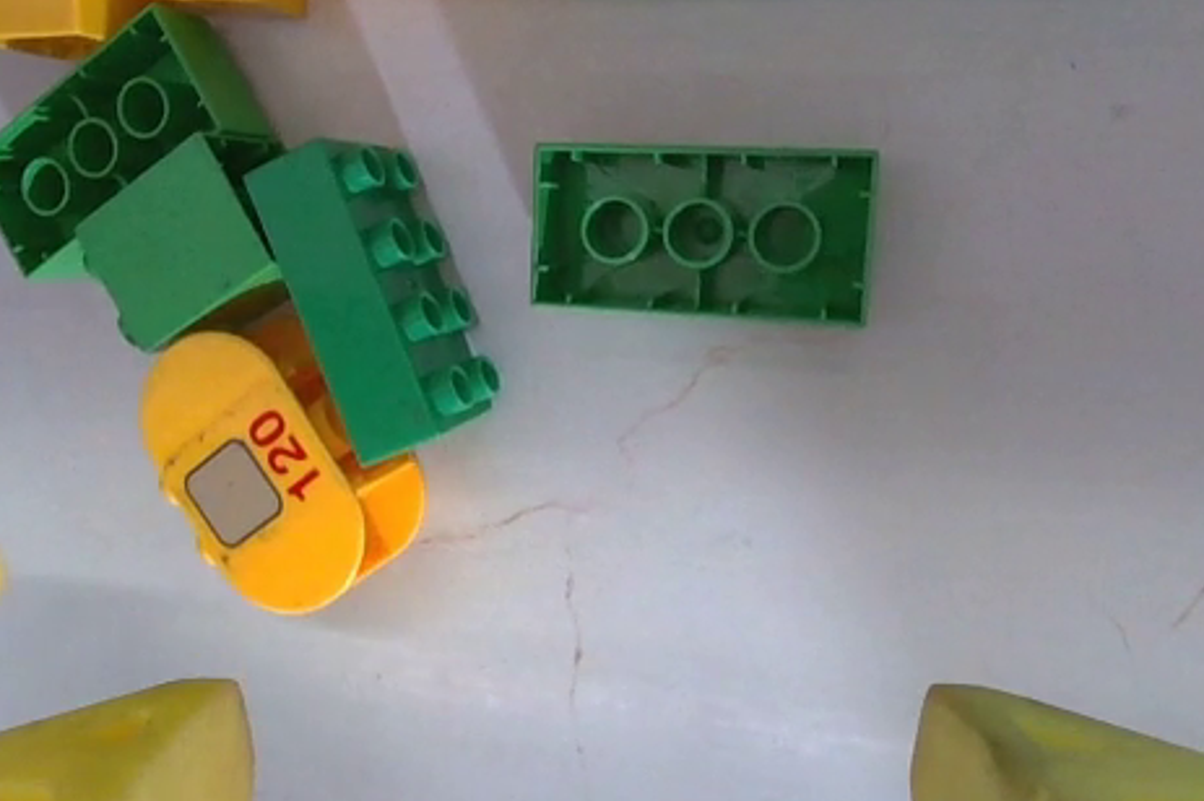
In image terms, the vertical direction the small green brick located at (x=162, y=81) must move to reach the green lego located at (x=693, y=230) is down.
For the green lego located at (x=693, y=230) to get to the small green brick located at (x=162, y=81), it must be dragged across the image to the left.
